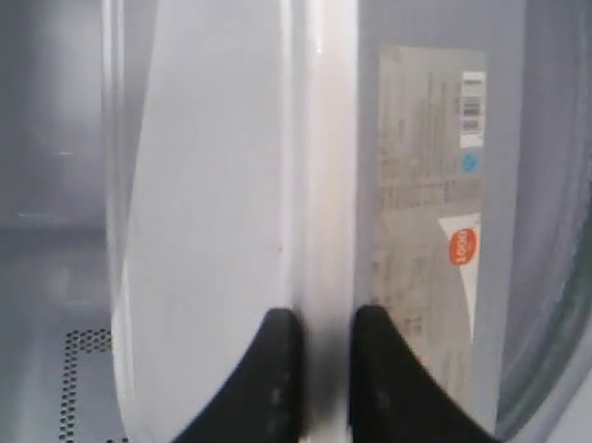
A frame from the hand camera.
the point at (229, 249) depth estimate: 0.158 m
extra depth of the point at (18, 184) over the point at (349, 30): 0.248 m
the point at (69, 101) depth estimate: 0.348 m
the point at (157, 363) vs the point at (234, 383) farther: the point at (157, 363)
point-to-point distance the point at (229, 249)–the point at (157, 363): 0.068 m
